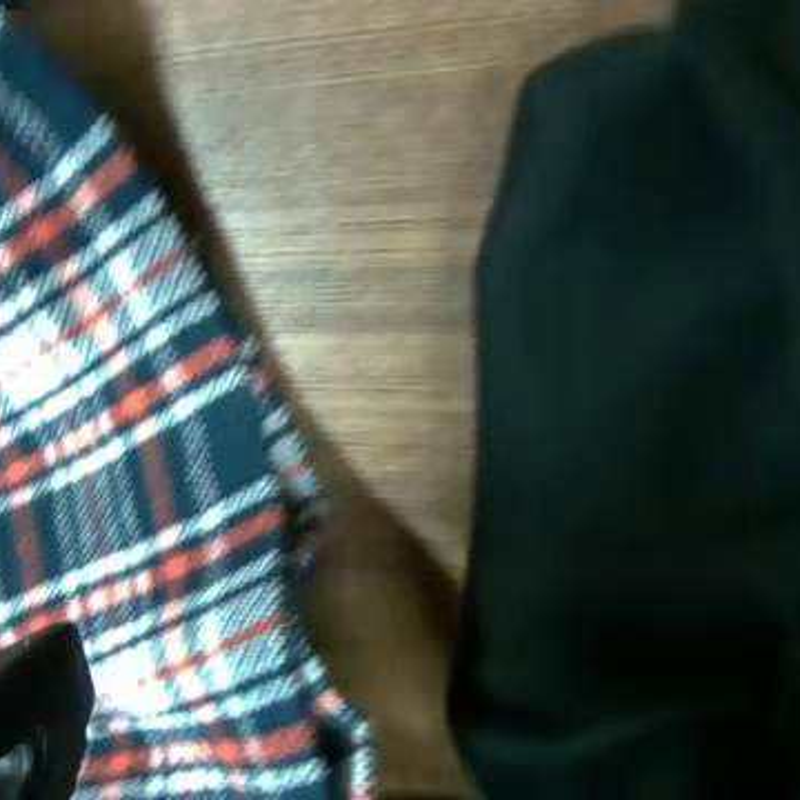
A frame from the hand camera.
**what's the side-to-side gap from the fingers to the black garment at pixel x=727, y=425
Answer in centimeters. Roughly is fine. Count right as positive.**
+5

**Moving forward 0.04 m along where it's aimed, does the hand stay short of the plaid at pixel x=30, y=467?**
Yep.

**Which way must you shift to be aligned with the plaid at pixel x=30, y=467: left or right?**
left

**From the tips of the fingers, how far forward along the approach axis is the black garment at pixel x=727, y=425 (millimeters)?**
41

